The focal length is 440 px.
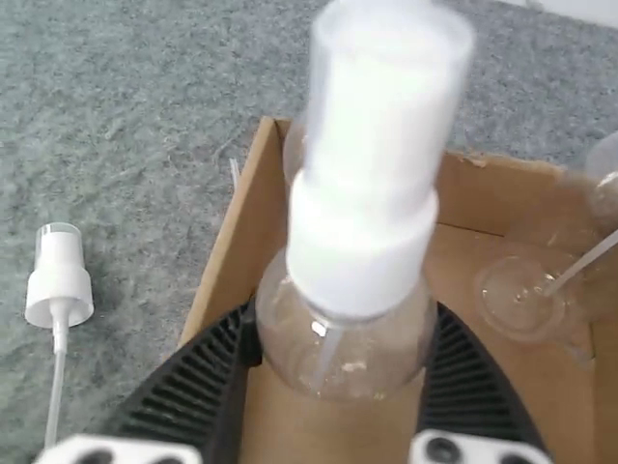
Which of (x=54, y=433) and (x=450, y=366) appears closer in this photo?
(x=450, y=366)

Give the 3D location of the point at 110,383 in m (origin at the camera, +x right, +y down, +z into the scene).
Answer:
(-0.086, 0.068, 0.194)

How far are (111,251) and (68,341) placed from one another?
4.6cm

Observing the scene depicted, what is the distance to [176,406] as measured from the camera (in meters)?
0.085

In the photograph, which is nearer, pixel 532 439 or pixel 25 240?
pixel 532 439

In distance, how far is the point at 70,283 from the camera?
0.623 ft

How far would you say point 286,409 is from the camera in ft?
0.610

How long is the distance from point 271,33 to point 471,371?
0.777 ft

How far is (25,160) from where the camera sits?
24.2cm

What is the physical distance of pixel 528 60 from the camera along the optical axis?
0.254 meters

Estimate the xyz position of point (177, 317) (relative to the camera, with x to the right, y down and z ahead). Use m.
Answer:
(-0.061, 0.042, 0.207)

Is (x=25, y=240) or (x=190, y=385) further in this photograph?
(x=25, y=240)

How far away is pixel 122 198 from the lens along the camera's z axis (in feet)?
0.755

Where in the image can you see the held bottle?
(352, 242)

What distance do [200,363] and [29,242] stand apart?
0.175 meters

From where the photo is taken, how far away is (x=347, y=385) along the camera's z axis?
4.34 inches

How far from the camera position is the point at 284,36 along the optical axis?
0.267 m

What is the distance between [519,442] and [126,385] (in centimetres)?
16.7
